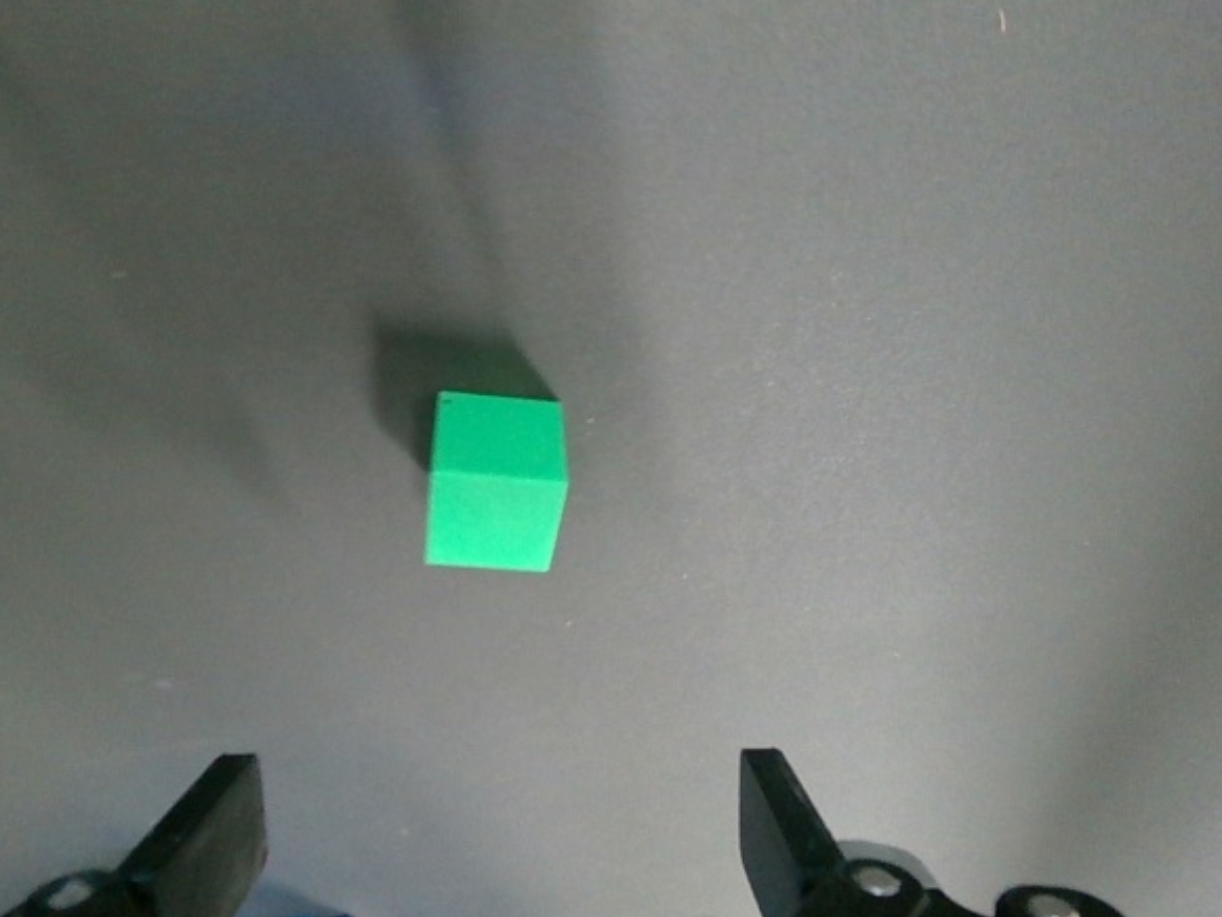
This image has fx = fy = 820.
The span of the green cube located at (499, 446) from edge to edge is 0.035 m.
